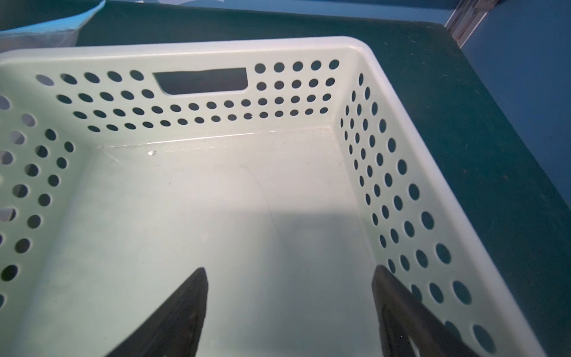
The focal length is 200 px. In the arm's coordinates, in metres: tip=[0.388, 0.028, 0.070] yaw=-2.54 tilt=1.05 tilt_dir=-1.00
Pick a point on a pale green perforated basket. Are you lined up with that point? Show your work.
Pale green perforated basket: pixel (198, 49)
Where the gripper would land, going straight down: (283, 289)
Error right in the image ≈ -0.066 m
Error up in the image ≈ 0.134 m
Image right, in the arm's axes = (cos(yaw), sin(yaw)) = (cos(-2.54), sin(-2.54)) = (-0.824, -0.566)
Image up, in the arm's axes = (-sin(yaw), cos(yaw)) = (0.566, -0.824)
Move = error right × image right + error up × image up = -0.066 × (-0.824, -0.566) + 0.134 × (0.566, -0.824) = (0.130, -0.073) m
Target = tip + move = (0.388, 0.028) + (0.130, -0.073) = (0.518, -0.045) m
Distance to move = √(0.130² + (-0.073)²) = 0.149 m
Lined up (within 0.02 m)? 0.149 ≥ 0.02, so no
